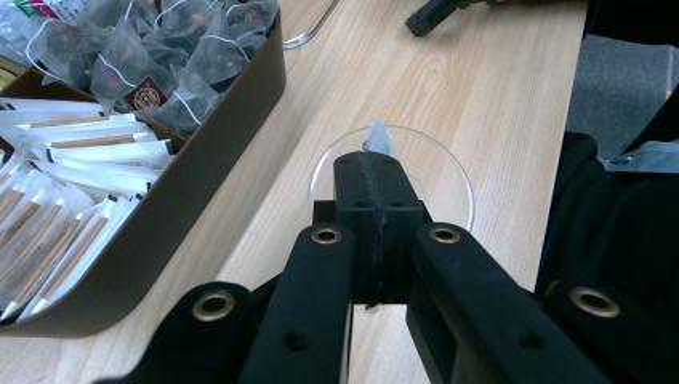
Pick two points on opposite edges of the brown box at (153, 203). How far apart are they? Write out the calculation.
Physical size ≈ 21.7 cm
Edges: (52, 336), (281, 35)
Size in the image = √((281 − 52)² + (336 − 35)²) = 378 px
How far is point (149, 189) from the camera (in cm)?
17.4
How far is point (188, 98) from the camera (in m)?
0.203
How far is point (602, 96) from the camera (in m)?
1.177
